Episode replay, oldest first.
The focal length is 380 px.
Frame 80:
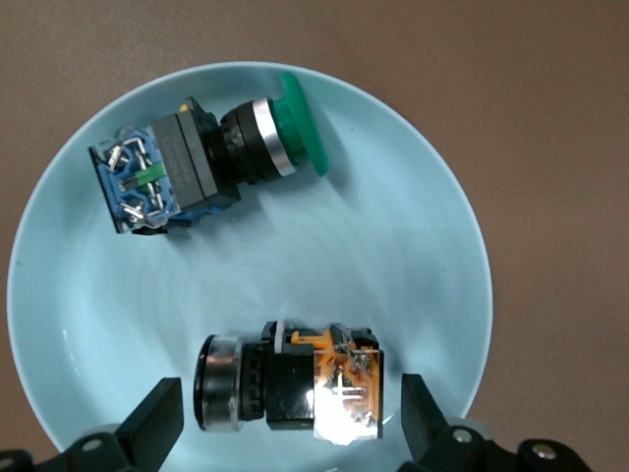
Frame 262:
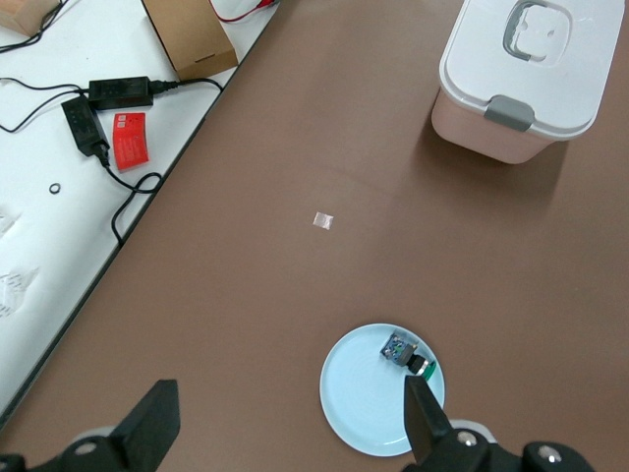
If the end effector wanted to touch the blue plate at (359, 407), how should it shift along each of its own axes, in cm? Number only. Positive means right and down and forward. [+7.1, +22.1, +38.2]
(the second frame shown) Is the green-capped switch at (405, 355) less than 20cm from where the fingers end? No
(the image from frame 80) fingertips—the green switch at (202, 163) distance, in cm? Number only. 9.9
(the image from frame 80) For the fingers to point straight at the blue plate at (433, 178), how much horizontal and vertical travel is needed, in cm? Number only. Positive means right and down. [+5.4, -8.7]
